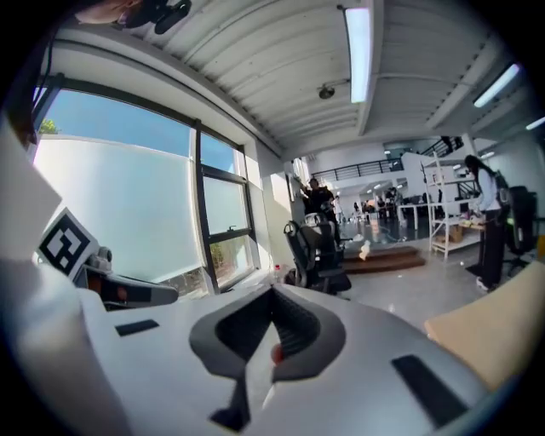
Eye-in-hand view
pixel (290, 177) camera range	6.0 ft
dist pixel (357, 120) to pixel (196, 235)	10.3 ft
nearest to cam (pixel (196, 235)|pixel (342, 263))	pixel (196, 235)
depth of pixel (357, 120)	5.8 ft
